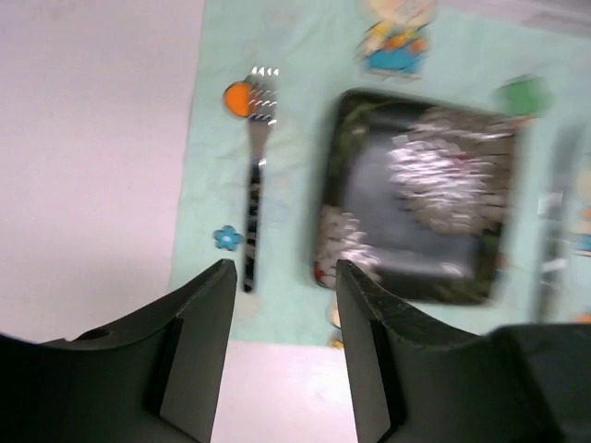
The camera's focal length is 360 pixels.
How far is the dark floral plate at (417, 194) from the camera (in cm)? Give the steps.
Physical span ≈ 21.0 cm
Edges: (324, 185), (505, 214)
Apparent span = √((505 − 324)² + (214 − 185)²) = 183 px
Distance = focal length × physical span / apparent span = 360 × 21.0 / 183 = 41.3 cm
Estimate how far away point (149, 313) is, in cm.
9.0
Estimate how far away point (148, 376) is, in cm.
6.4
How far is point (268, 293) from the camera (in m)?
0.39
